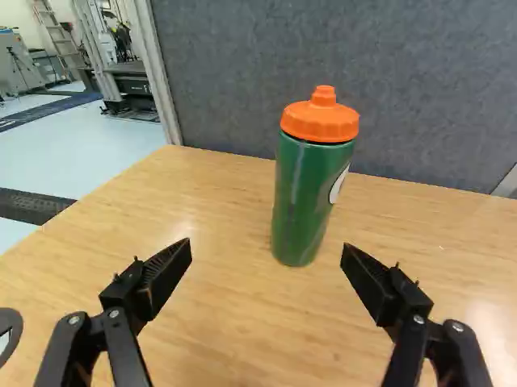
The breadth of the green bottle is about 2.6 in.
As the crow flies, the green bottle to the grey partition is 13.8 in.
